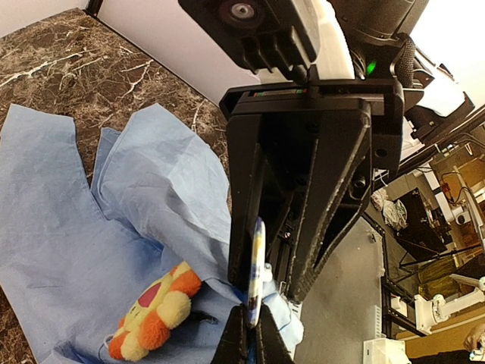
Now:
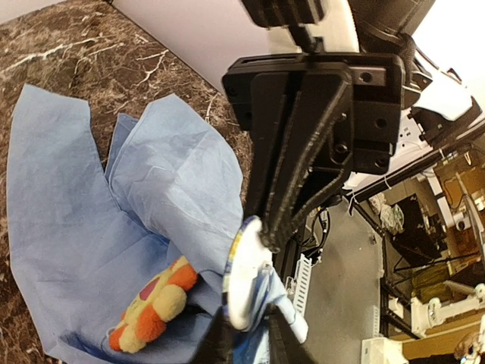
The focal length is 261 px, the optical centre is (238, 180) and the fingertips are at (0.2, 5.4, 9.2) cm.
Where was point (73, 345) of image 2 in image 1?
[68, 356]
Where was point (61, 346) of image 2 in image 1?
[55, 357]
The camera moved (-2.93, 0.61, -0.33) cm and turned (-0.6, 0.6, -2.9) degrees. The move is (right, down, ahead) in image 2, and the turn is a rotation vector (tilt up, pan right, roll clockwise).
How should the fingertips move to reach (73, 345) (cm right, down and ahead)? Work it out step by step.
Same point in image 1: (68, 356)
Lens distortion: too large to triangulate
Estimated depth: about 20.4 cm
Right of the camera: about -18.0 cm
Down from the camera: about 17.9 cm
From the fingertips = (right, down, depth) - fingertips = (-18.0, 17.9, 20.4) - (0.2, 5.4, 9.2) = (-18.2, 12.5, 11.2) cm
Would the fingertips close on that exact spot? no
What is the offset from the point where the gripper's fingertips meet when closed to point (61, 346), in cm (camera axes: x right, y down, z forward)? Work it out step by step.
Same point in image 1: (55, 357)
Lens distortion: too large to triangulate
Estimated depth: about 19.8 cm
Right of the camera: about -19.5 cm
Down from the camera: about 18.1 cm
From the fingertips = (right, down, depth) - fingertips = (-19.5, 18.1, 19.8) - (0.2, 5.4, 9.2) = (-19.7, 12.7, 10.6) cm
Would the fingertips close on that exact spot? no
